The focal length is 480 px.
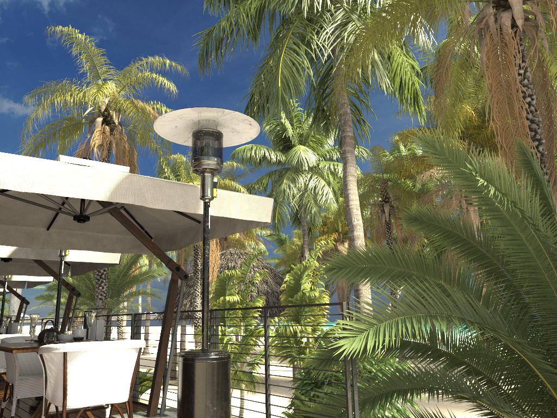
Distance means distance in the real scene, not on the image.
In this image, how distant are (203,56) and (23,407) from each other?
948 centimetres

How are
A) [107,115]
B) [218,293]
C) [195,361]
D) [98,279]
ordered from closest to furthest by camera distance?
1. [195,361]
2. [218,293]
3. [98,279]
4. [107,115]

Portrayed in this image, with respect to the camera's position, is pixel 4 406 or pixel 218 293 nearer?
pixel 4 406

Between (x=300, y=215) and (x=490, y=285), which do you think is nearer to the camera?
(x=490, y=285)

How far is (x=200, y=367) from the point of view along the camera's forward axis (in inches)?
107

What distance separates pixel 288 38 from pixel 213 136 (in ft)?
31.7

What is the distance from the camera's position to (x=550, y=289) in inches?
163

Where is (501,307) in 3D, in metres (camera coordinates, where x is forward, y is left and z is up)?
(4.30, -1.98, -0.96)

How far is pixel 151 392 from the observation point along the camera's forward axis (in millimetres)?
4282

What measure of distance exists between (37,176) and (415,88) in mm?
11949

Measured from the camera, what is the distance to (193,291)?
20.2 metres

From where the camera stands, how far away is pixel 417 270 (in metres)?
4.51

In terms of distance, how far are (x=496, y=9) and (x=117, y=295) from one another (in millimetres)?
15747

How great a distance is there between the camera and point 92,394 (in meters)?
2.94

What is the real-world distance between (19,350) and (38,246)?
6.56ft

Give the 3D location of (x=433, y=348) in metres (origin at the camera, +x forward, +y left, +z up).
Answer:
(4.64, -1.49, -1.42)

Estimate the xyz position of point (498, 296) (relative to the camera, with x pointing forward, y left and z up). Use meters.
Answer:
(4.32, -1.97, -0.86)

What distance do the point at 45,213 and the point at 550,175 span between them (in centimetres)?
679

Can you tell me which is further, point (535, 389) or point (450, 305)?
point (535, 389)

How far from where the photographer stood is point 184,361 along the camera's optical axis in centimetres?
275

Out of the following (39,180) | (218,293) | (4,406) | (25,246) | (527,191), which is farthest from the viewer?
(218,293)

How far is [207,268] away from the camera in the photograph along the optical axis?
298cm

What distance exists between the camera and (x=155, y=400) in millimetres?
4249
